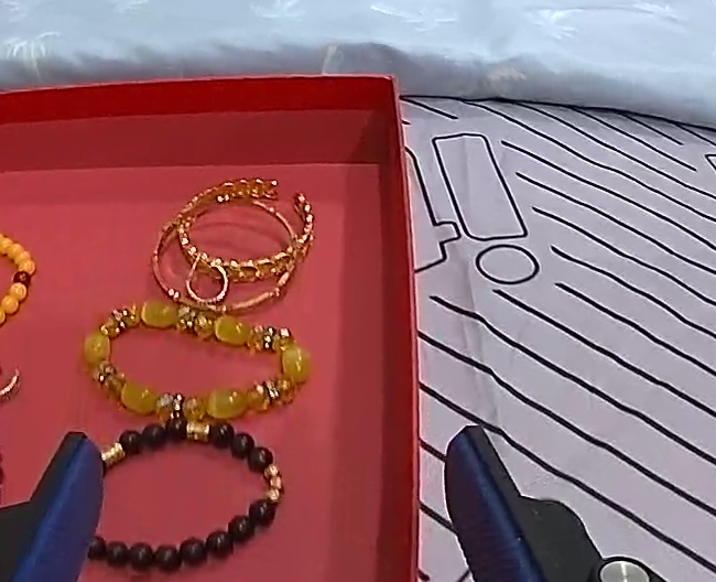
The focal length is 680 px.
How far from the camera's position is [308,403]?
229mm

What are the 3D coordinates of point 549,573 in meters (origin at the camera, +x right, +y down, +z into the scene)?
(0.026, 0.037, 0.082)

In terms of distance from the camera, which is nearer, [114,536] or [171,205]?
[114,536]

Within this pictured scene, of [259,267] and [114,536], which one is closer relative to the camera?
[114,536]

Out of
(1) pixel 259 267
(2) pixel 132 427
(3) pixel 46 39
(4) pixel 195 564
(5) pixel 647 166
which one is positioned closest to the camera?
(4) pixel 195 564

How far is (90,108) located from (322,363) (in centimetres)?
16.9

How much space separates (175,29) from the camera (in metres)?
0.36

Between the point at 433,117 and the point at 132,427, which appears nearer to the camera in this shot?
the point at 132,427

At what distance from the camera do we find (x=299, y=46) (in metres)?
0.35

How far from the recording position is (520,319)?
0.26 meters

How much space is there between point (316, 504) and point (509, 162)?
19.7cm

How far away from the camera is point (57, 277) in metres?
0.27

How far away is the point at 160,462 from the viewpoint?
0.21 metres

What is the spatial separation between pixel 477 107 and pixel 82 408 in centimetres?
25.0

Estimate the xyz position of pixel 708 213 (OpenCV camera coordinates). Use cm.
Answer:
(17.4, -3.7, 30.4)

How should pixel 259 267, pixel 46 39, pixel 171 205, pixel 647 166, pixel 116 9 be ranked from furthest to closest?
pixel 116 9 → pixel 46 39 → pixel 647 166 → pixel 171 205 → pixel 259 267

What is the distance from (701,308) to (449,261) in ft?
0.36

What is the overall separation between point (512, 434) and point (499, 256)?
3.37 inches

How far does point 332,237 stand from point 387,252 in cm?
2.6

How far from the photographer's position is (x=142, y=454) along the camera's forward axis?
0.21 m

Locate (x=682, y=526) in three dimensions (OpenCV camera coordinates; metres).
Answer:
(0.108, 0.076, 0.197)

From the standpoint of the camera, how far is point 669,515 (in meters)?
0.20

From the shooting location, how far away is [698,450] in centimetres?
21.6
